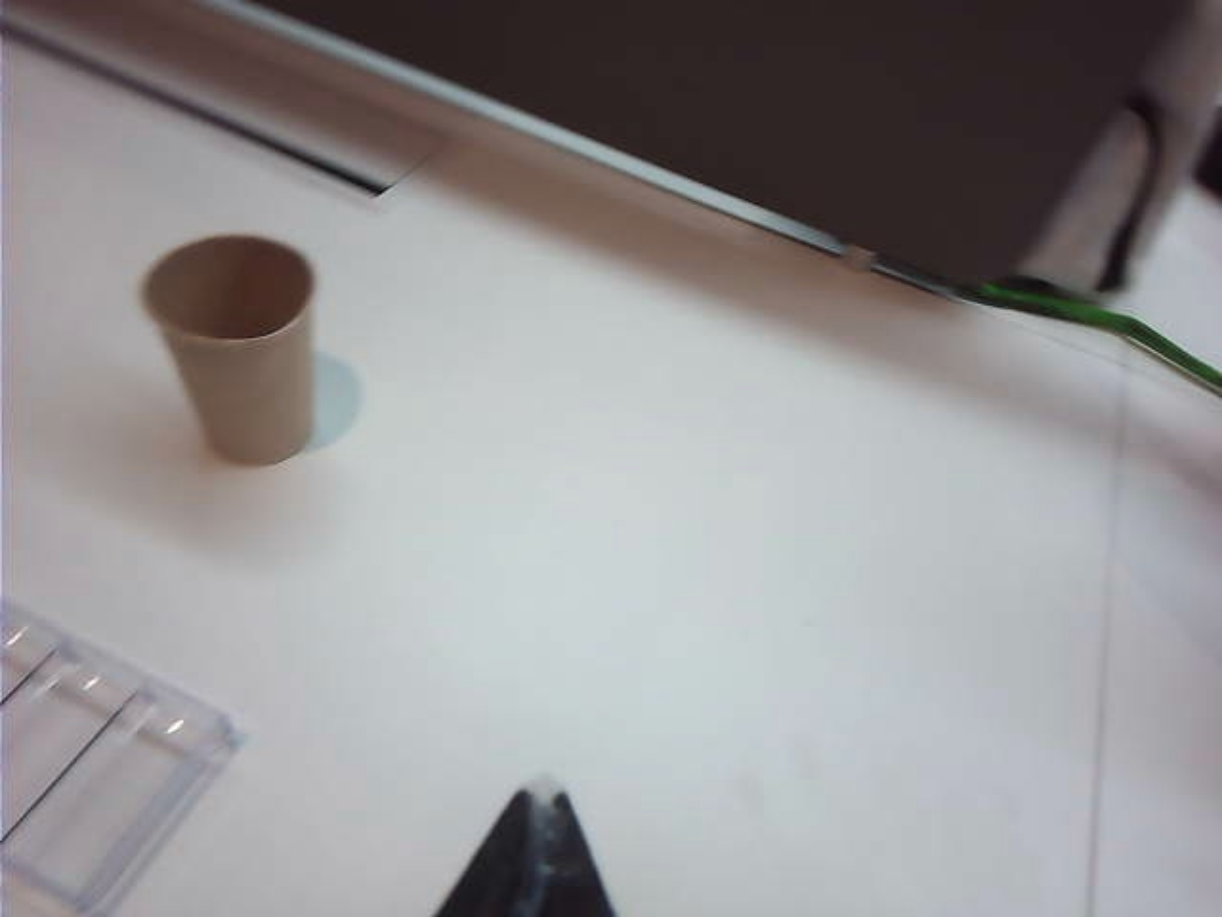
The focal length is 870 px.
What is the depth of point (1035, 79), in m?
0.498
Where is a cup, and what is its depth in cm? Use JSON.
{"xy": [235, 344], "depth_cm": 36.5}
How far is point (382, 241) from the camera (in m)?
0.572
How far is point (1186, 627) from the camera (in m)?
0.461
